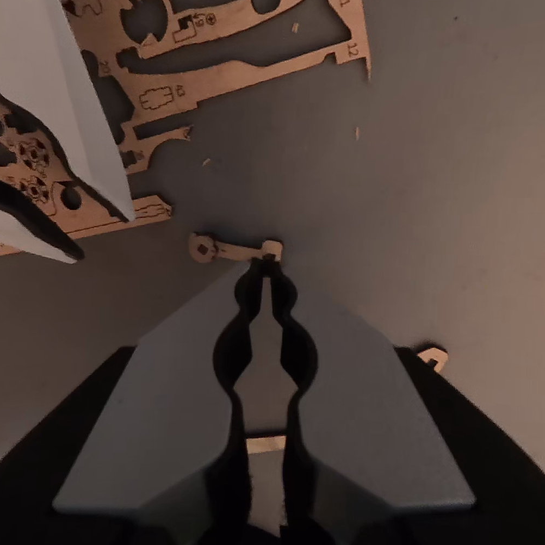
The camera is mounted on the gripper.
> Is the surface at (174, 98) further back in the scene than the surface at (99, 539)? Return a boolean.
True
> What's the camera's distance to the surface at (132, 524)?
61 mm.
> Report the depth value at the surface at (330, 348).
93 mm.
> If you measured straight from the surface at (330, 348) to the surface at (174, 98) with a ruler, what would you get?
109 mm.
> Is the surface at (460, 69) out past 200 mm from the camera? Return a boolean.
False
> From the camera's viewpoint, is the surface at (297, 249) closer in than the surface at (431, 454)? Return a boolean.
False
